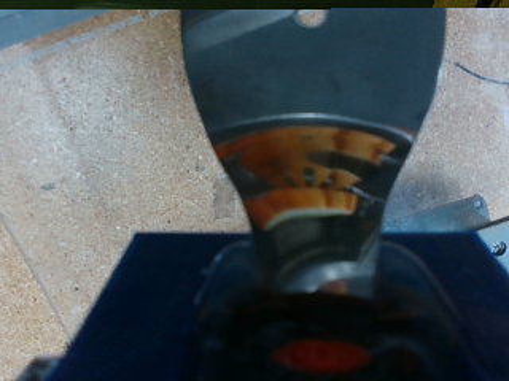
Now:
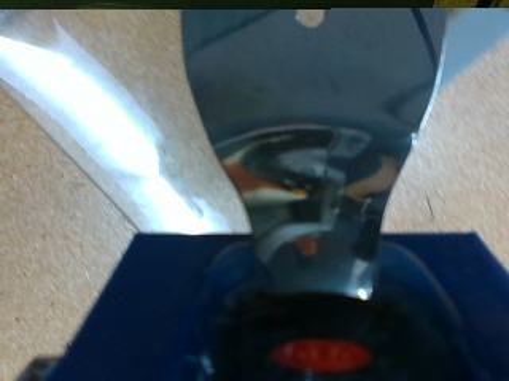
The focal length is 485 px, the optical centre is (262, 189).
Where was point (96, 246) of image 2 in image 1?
[8, 284]
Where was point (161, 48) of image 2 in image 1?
[153, 118]
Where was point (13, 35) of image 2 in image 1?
out of view
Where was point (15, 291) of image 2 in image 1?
out of view
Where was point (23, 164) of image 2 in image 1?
out of view
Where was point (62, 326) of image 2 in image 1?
out of view
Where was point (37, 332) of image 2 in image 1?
out of view
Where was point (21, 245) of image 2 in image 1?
out of view
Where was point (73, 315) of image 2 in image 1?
out of view
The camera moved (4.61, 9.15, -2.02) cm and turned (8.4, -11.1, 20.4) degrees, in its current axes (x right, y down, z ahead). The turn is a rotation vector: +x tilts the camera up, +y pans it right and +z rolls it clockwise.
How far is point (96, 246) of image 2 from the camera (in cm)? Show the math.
Match in image 1: (8, 284)
Lens distortion: small
Corrected for the turn = (8, 284) rotated by (-8.4, 11.1, -20.4) degrees = (166, 416)
Disparity in y = 416 - 246 = 170 px
Pixels from centre = 416 - 189 = 227 px
Depth = (focal length * move down - pixels from centre * move ahead) / disparity = (485 * 9.15 - 227 * (-2.02)) / 170 = (4437.75 - (-458.54)) / 170 = 4896.29 / 170 = 28.8 cm
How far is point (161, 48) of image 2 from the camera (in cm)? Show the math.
Match in image 1: (153, 118)
Lens distortion: small
Corrected for the turn = (153, 118) rotated by (-8.4, 11.1, -20.4) degrees = (242, 214)
Disparity in y = 214 - 48 = 166 px
Pixels from centre = 214 - 189 = 25 px
Depth = (focal length * move down - pixels from centre * move ahead) / disparity = (485 * 9.15 - 25 * (-2.02)) / 166 = (4437.75 - (-50.5)) / 166 = 4488.25 / 166 = 27.0 cm
